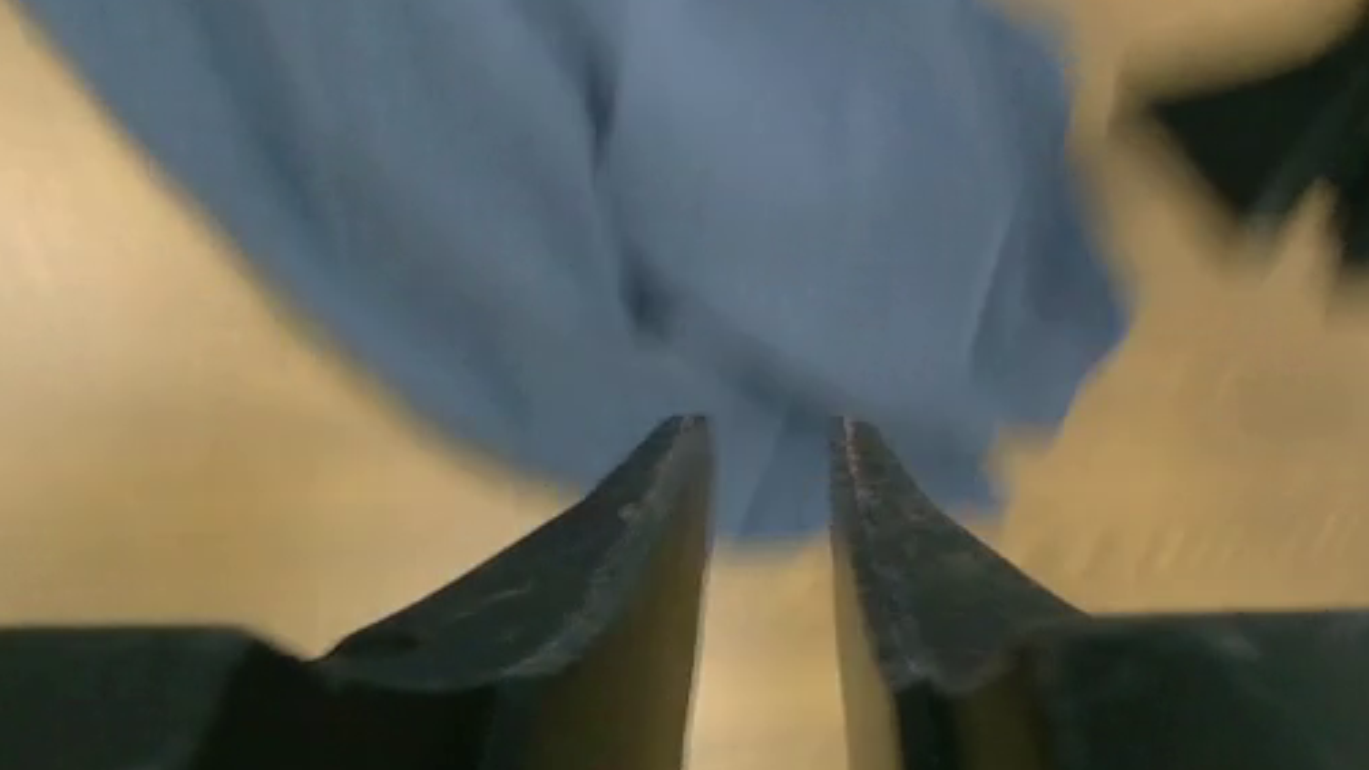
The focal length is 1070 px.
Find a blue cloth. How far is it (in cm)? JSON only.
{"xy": [613, 63], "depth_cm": 31.1}
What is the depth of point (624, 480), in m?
0.119
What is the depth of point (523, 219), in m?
0.295
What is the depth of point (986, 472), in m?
0.382
